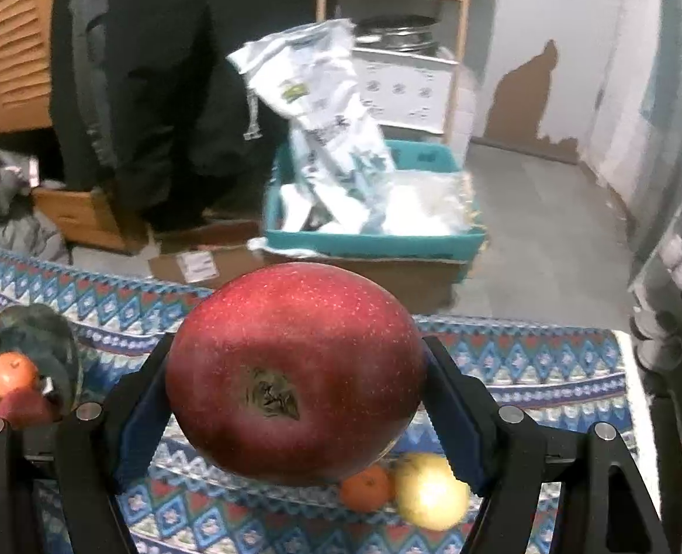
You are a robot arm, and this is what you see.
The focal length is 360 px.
Prompt: Is the small yellow apple at (432, 495) or is the spot at pixel (567, 123) the farther one from the camera? Use a full sentence.
Response: Of the small yellow apple at (432, 495) and the spot at pixel (567, 123), the more remote from the camera is the spot at pixel (567, 123).

Prompt: Looking at this photo, what's the depth of the spot at pixel (137, 242)? Use a full sentence.
Response: The distance between the lens and the spot at pixel (137, 242) is 90.1 centimeters.

Prompt: Which of the spot at pixel (419, 496) and the spot at pixel (228, 379) is the camera farther from? Use a full sentence.
Response: For the spot at pixel (419, 496) versus the spot at pixel (228, 379), the deeper object is the spot at pixel (419, 496).

Prompt: How far is the spot at pixel (26, 273) from me, looking through this camera? Use a full sentence.
Response: The spot at pixel (26, 273) is at a depth of 38.6 centimeters.

Prompt: How far into the scene is the spot at pixel (349, 106), counting from the camera? Use a full sentence.
Response: The depth at the spot at pixel (349, 106) is 59.1 centimeters.

Prompt: The spot at pixel (349, 266) is how far from the camera? Use a full sentence.
Response: The camera is separated from the spot at pixel (349, 266) by 56.9 centimeters.

